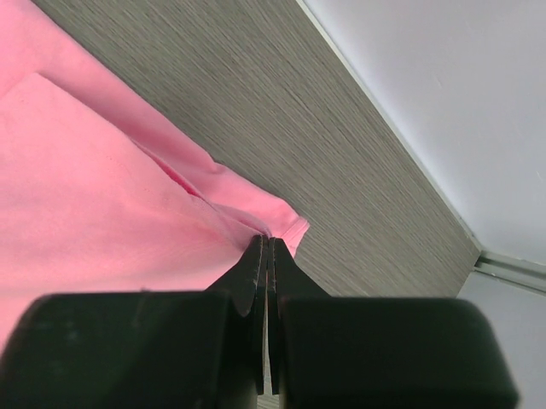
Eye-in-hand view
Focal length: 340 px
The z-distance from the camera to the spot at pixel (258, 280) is 9.3 cm.
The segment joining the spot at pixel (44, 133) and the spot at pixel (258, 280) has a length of 17.9 cm.
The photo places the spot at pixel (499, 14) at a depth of 20.3 cm.
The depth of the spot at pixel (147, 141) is 22.7 cm.
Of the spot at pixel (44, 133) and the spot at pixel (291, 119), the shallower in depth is the spot at pixel (44, 133).
